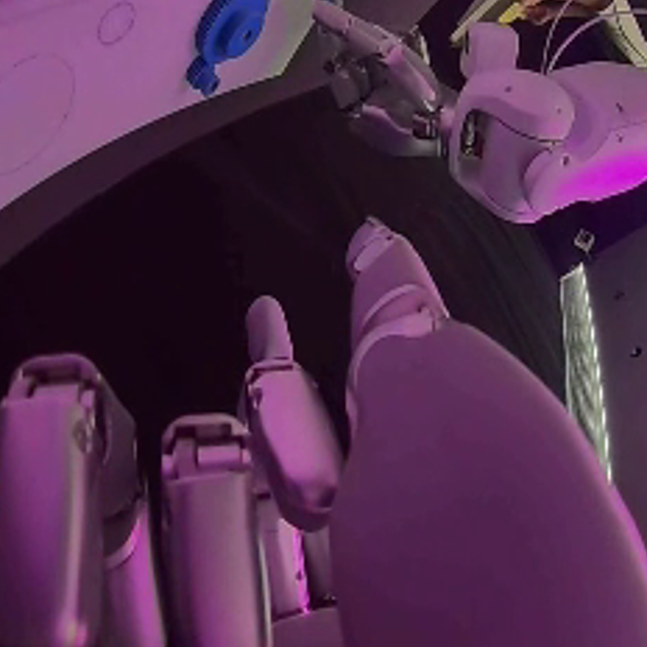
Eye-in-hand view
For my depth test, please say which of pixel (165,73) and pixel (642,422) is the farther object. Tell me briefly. I think pixel (642,422).
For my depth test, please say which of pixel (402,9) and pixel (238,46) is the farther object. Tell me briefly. I think pixel (402,9).
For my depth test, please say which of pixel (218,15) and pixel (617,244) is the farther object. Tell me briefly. I think pixel (617,244).
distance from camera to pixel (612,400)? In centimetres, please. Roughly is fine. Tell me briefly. It's roughly 148 centimetres from the lens.
